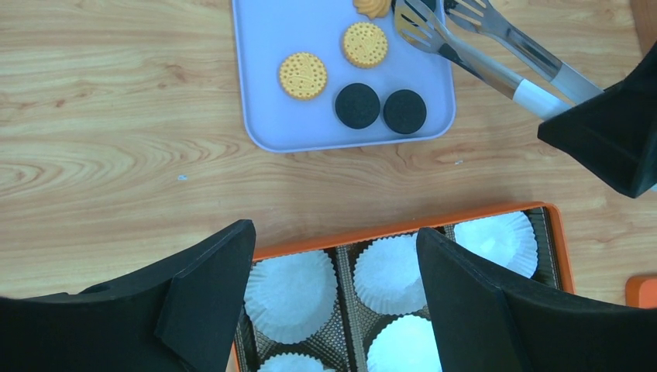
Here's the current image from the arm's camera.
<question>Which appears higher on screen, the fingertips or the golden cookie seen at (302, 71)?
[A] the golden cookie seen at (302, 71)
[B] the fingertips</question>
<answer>[A]</answer>
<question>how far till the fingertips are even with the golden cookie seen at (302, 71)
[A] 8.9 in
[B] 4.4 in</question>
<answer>[A]</answer>
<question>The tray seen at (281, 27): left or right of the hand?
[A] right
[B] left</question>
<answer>[B]</answer>
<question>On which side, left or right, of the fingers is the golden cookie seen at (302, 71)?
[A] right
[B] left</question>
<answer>[B]</answer>
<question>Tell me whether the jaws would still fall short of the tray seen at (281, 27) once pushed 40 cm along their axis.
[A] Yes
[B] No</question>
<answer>[B]</answer>
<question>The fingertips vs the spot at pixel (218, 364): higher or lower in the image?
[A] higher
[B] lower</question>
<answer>[A]</answer>
